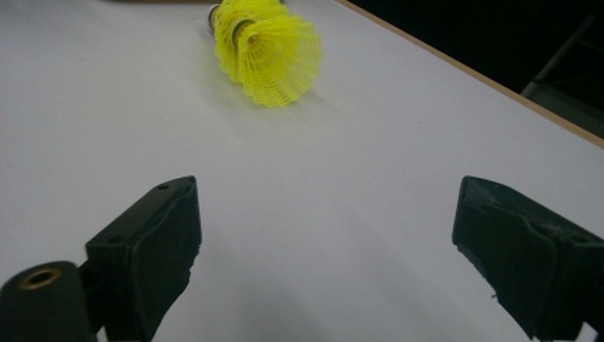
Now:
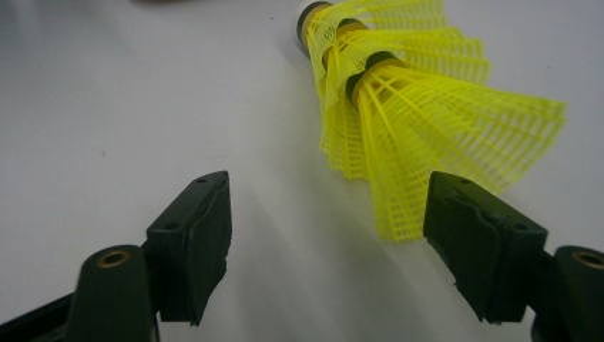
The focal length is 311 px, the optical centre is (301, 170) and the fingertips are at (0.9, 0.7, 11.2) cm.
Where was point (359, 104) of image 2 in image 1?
[239, 42]
